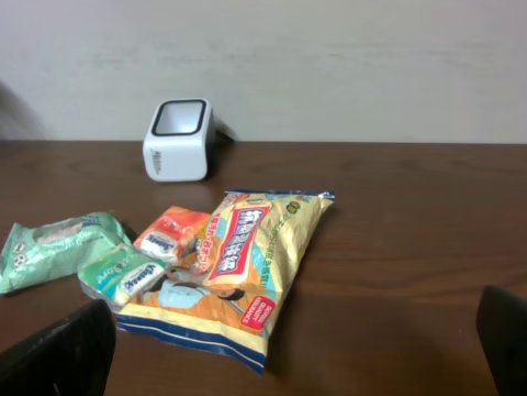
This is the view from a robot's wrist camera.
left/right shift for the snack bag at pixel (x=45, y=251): 9.1 inches to the left
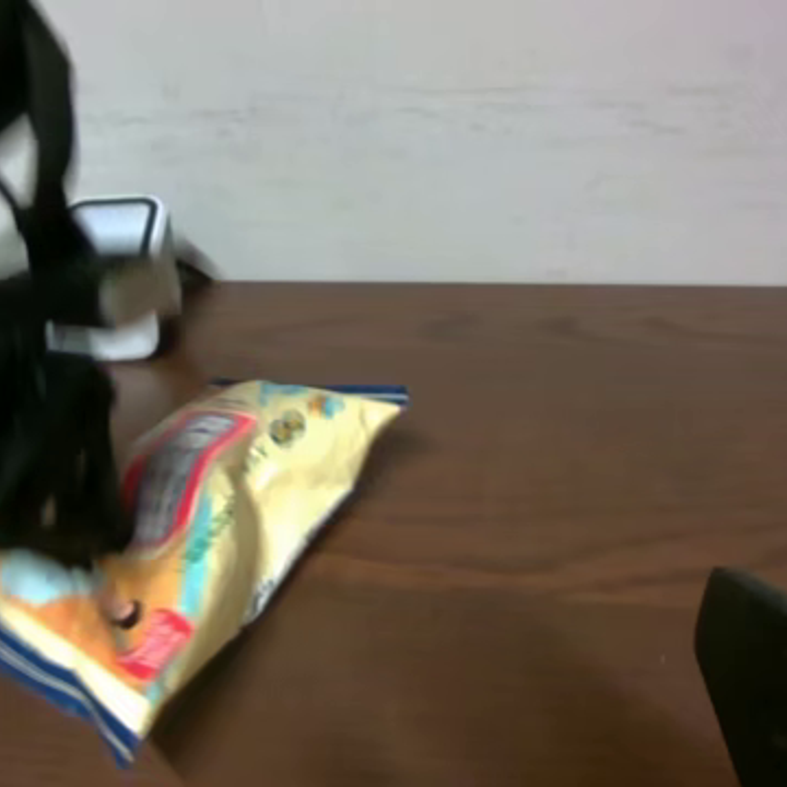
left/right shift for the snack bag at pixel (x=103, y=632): 3.0 inches to the left
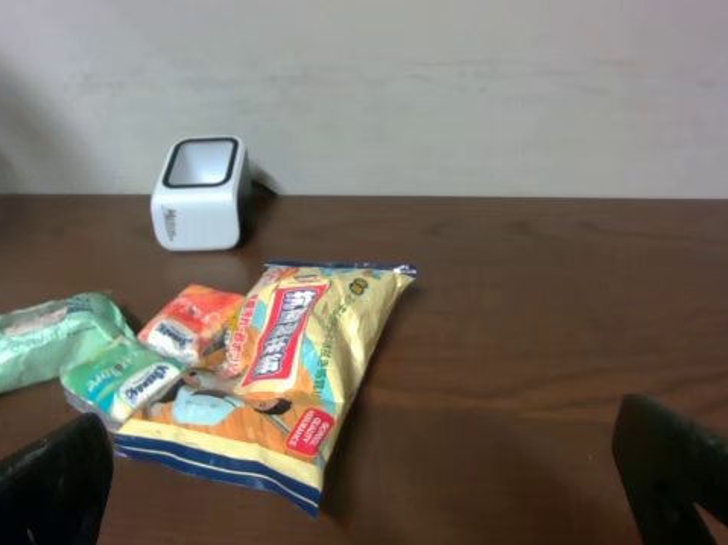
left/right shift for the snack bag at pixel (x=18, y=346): 8.9 inches to the left
